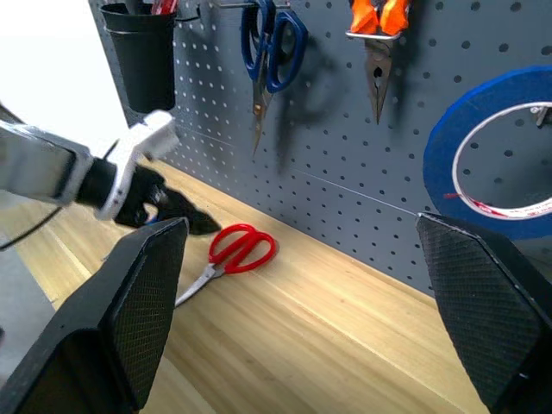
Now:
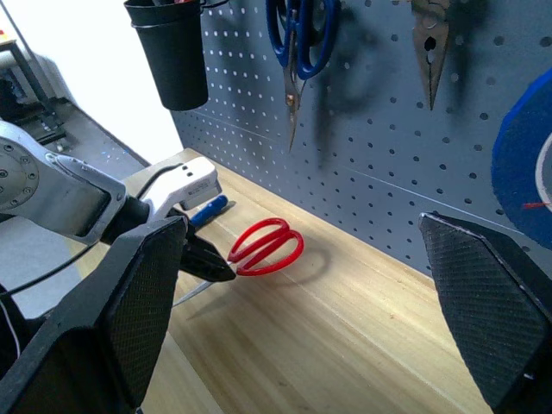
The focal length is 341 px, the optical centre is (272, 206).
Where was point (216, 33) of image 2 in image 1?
[184, 44]
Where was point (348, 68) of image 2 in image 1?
[309, 86]
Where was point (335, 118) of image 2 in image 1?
[295, 128]
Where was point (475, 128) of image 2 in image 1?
[409, 141]
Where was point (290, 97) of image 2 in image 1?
[258, 107]
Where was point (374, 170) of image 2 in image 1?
[328, 174]
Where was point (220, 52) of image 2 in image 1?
[187, 62]
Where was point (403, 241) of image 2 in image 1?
[350, 237]
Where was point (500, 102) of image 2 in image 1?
[427, 121]
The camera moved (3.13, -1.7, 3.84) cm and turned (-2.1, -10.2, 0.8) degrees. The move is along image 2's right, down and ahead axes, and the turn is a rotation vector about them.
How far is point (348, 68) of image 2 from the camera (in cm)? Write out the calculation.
Match in image 1: (309, 86)
Lens distortion: small
Corrected for the turn = (309, 86) rotated by (2.1, 10.2, -0.8) degrees = (371, 66)
Shift in x = 371 - 348 = 23 px
Pixels from centre = 371 - 272 = 99 px
Depth = (focal length · move right - pixels from centre · move ahead) / shift = (341 · 3.13 - 99 · 3.84) / 23 = (1067.33 - 380.16) / 23 = 687.17 / 23 = 29.9 cm
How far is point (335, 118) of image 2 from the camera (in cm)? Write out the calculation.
Match in image 1: (295, 128)
Lens distortion: small
Corrected for the turn = (295, 128) rotated by (2.1, 10.2, -0.8) degrees = (357, 112)
Shift in x = 357 - 335 = 22 px
Pixels from centre = 357 - 272 = 85 px
Depth = (focal length · move right - pixels from centre · move ahead) / shift = (341 · 3.13 - 85 · 3.84) / 22 = (1067.33 - 326.4) / 22 = 740.93 / 22 = 33.7 cm
